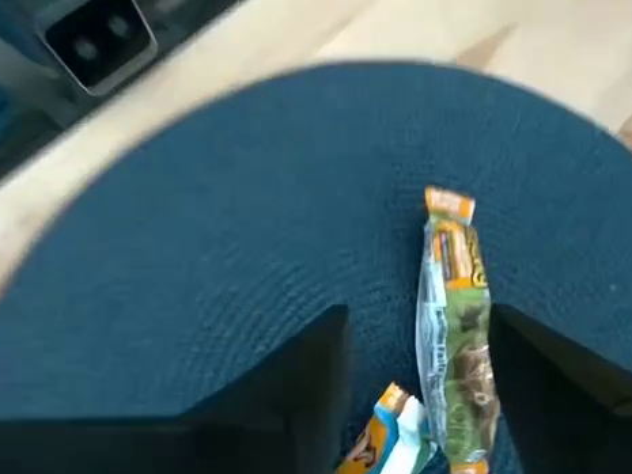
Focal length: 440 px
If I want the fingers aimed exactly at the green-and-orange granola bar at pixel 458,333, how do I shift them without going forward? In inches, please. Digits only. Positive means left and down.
[-1.0, 1.8]
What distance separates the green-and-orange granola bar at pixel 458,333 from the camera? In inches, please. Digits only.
7.5
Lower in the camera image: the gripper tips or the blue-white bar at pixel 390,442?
the blue-white bar at pixel 390,442
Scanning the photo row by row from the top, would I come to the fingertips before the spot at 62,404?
yes
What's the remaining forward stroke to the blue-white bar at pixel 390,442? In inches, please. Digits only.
1.8
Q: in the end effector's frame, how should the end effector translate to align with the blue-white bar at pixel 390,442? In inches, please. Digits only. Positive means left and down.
[0.1, 3.3]
